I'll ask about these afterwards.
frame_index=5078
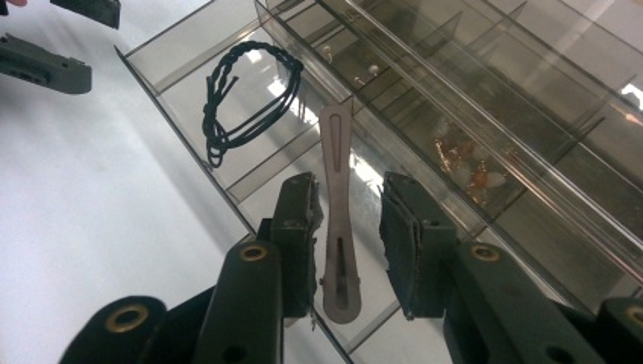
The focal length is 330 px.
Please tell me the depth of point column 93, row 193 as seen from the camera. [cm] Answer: 21.9 centimeters.
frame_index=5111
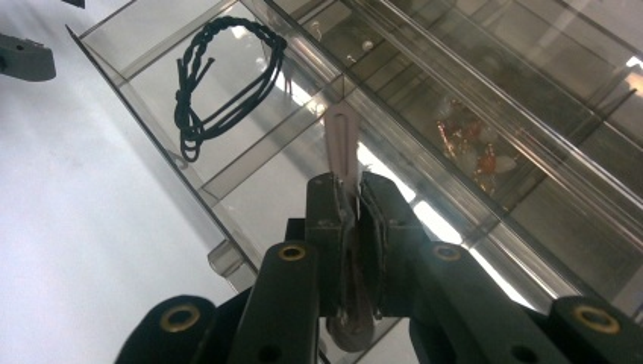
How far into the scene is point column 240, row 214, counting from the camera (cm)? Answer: 19.6 centimeters.
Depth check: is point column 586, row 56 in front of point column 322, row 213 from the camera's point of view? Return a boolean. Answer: False
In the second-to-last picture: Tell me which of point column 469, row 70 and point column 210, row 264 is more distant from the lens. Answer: Point column 469, row 70.
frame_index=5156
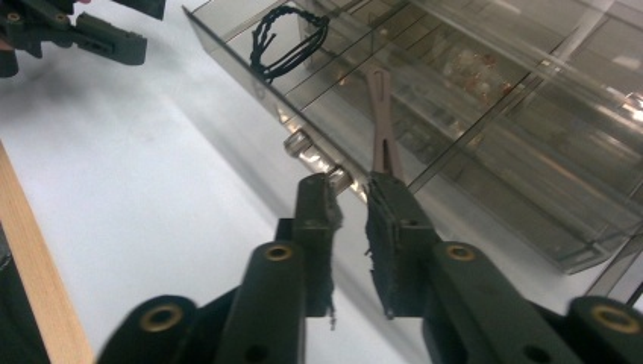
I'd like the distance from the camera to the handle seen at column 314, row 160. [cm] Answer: 13.7 centimeters.
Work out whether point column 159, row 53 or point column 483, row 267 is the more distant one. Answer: Point column 159, row 53.
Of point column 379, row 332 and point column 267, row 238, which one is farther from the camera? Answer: Point column 267, row 238.
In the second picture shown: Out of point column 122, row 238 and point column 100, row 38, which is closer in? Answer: Point column 122, row 238.
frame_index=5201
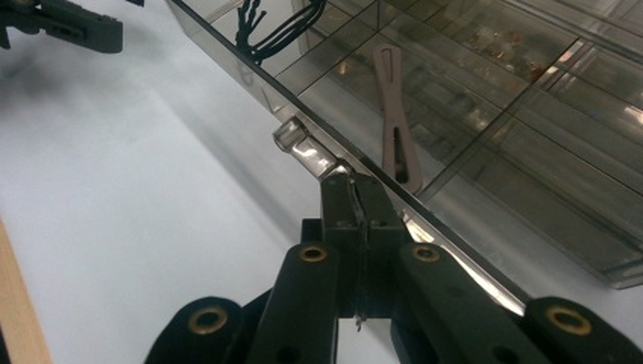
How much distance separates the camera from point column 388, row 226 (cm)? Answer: 7.6 centimeters.
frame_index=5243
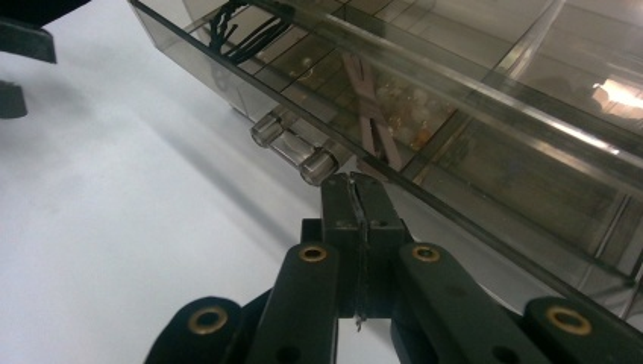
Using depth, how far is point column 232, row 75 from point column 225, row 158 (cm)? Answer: 8.4 centimeters.
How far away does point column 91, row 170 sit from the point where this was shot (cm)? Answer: 23.3 centimeters.
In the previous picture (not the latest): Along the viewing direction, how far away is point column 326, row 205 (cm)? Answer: 8.6 centimeters.
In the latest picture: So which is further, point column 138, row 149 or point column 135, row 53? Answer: Point column 135, row 53.
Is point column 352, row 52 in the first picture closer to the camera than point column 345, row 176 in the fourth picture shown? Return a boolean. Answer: False
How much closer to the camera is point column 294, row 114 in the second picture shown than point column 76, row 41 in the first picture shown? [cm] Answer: 5.0 centimeters.
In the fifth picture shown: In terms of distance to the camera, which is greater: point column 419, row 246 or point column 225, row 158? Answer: Point column 225, row 158.
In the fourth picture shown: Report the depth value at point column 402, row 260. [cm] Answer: 6.9 centimeters.
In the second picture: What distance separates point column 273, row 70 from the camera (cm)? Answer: 22.4 centimeters.
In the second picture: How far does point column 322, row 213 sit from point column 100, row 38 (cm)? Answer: 25.3 centimeters.
